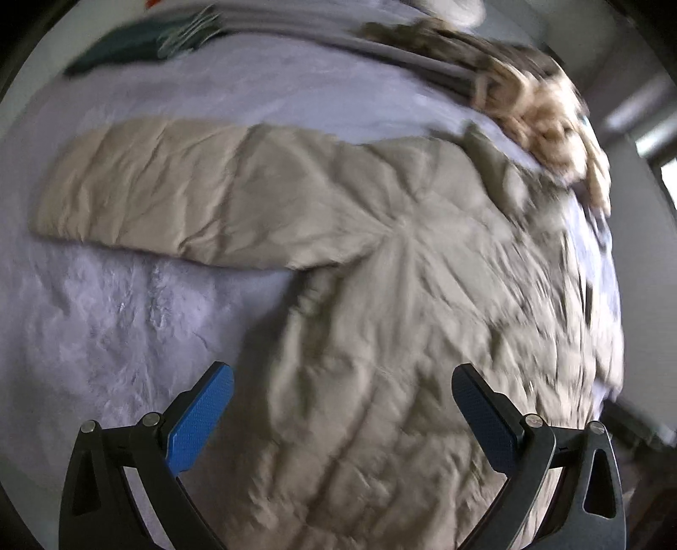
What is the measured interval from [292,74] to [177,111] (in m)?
0.187

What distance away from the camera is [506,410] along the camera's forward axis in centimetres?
6.8

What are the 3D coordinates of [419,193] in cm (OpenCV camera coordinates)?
(8.4, -10.2, 25.7)

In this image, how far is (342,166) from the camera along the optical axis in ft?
0.799

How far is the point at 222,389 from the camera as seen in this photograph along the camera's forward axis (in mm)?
98

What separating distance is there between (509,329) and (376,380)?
179 millimetres

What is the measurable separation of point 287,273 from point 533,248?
0.347m

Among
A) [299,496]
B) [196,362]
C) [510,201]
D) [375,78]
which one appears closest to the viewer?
[299,496]

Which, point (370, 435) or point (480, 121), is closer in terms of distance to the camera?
point (370, 435)

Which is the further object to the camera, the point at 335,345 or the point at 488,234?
the point at 488,234

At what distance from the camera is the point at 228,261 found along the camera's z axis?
19.1 centimetres

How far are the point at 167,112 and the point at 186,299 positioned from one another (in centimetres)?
25.7

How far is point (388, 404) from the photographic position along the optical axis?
191 mm

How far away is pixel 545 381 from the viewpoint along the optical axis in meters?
0.238

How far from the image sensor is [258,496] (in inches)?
5.46

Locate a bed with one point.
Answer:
[105,330]

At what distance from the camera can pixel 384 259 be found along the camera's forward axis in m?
0.230

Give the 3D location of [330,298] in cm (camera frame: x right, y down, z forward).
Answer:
(-0.8, 0.8, 21.3)
